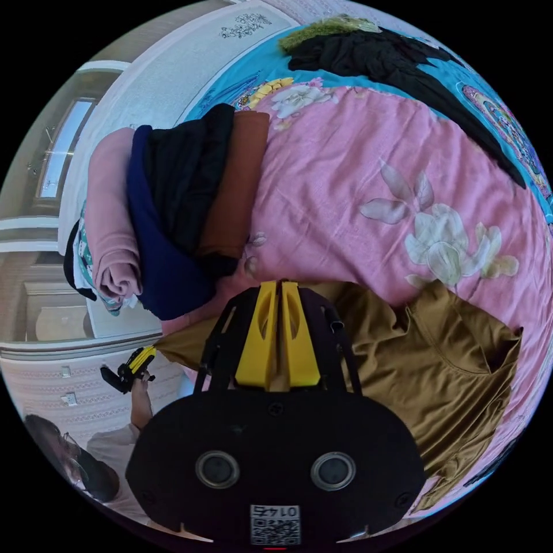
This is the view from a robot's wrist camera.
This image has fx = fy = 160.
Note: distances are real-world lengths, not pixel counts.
> From the spot at pixel [291, 185], how far is the spot at pixel [384, 242]?
17 cm
> What is the depth value of the spot at pixel [145, 212]?
18 cm
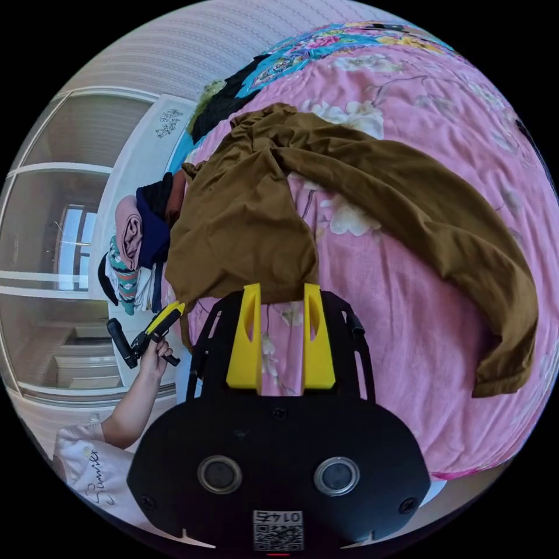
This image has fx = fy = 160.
> From the spot at pixel [389, 321], how far is the spot at pixel [392, 218]?
10 cm
> What is the depth value of the spot at pixel [148, 179]?
101 cm
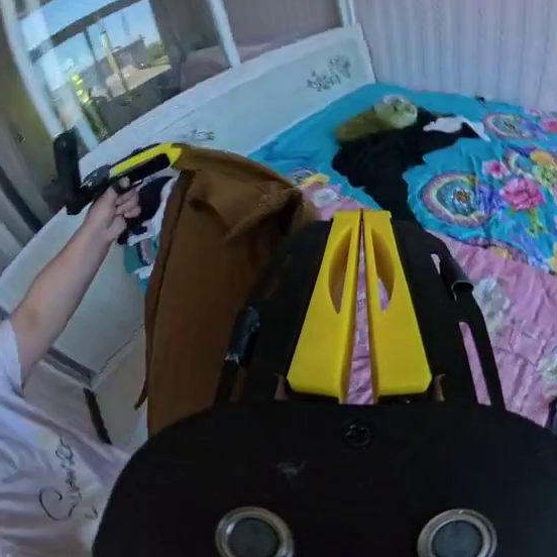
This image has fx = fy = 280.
> From the spot at pixel [240, 53], how far is the spot at pixel [131, 250]?
138 cm
> What is the depth value of the spot at pixel [454, 229]?
92 cm
